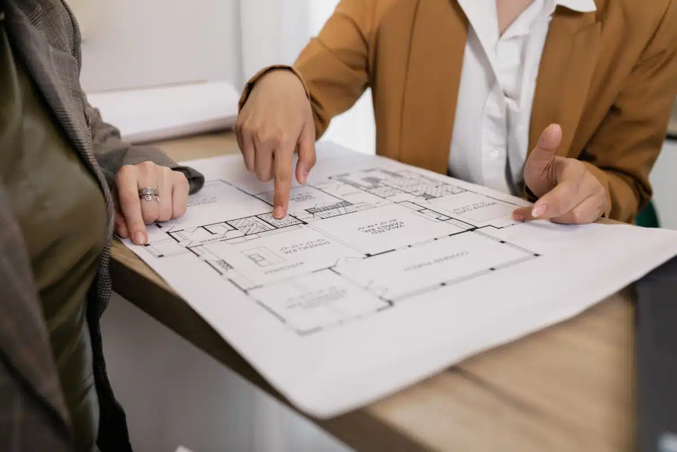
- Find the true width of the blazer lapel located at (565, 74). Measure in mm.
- That'd be about 69 mm.
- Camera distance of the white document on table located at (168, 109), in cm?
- Around 124.3 cm.
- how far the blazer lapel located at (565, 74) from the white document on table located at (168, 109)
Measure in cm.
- Just about 59.8 cm.
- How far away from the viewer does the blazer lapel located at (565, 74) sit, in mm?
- 1061 mm or so.
